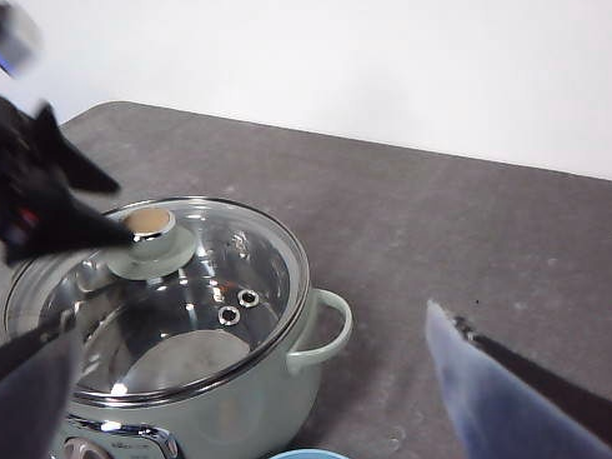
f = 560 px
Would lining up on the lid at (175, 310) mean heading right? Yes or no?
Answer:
no
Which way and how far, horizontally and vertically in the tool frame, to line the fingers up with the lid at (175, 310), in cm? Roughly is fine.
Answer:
left by 8 cm; down by 21 cm
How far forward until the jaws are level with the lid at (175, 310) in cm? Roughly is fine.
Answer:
36 cm
